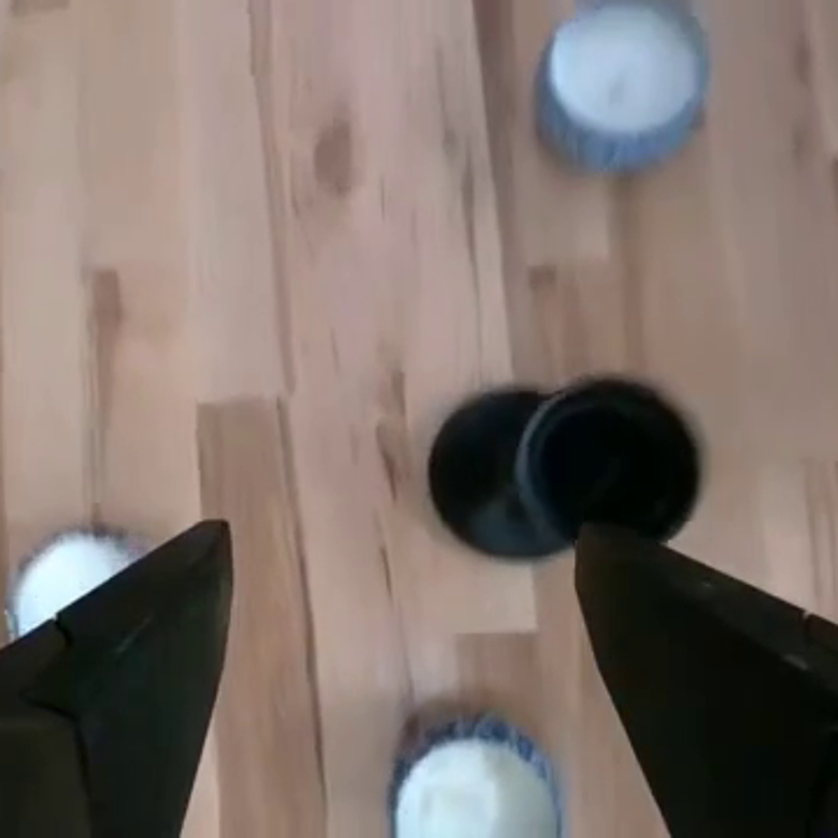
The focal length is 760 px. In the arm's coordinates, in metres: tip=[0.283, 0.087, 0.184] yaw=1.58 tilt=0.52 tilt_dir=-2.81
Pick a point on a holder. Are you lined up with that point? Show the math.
Holder: at (562, 466)
Going straight down, the gripper lands at: (463, 534)
Gap right in the picture ≈ 0.024 m
Gap up in the picture ≈ 0.015 m
Picture right, in the arm's axes = (cos(yaw), sin(yaw)) = (cos(1.58), sin(1.58)) = (-0.009, 1.000)
Picture up, in the arm's axes = (-sin(yaw), cos(yaw)) = (-1.000, -0.009)
Move = gap right * picture right + gap up * picture up = 0.024 * (-0.009, 1.000) + 0.015 * (-1.000, -0.009) = (-0.015, 0.024) m
Target = tip + move = (0.283, 0.087) + (-0.015, 0.024) = (0.268, 0.111) m
Length of the move = sqrt((-0.015)^2 + 0.024^2) = 0.028 m
Lined up (within 0.02 m)? 0.028 >= 0.02, so no
